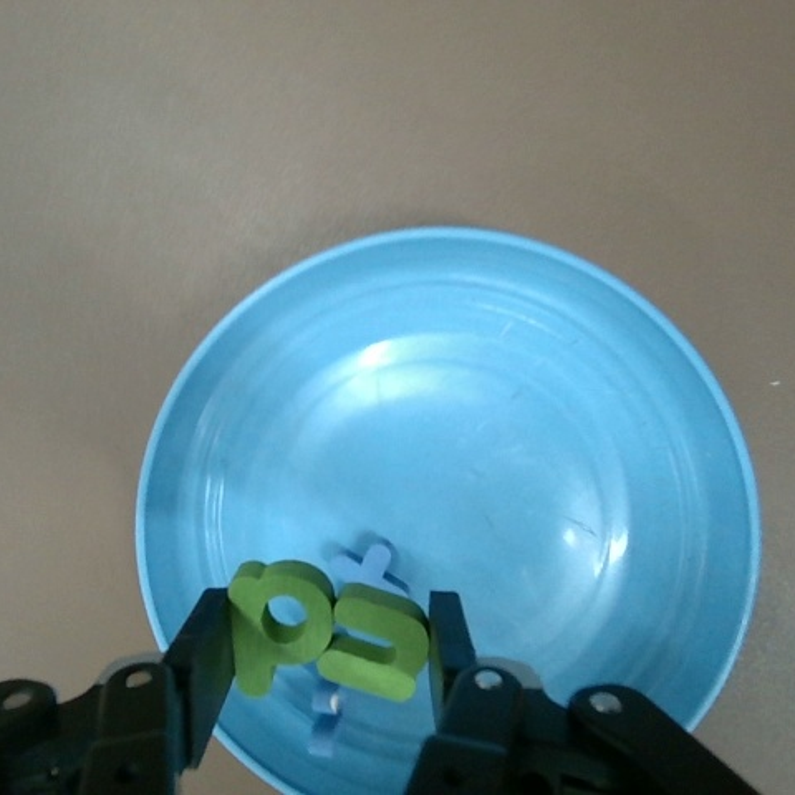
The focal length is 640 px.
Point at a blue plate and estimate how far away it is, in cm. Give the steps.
Position in the image: (530, 416)
Endpoints: (161, 414), (755, 504)
Span in pixels = √((755 - 161)² + (504 - 414)²) = 601 px
Actual span ≈ 19.1 cm
Depth = focal length × actual span / span in pixels = 640 × 19.1 / 601 = 20.3 cm
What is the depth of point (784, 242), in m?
0.218
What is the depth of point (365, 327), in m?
0.221
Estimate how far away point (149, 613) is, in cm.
21.3
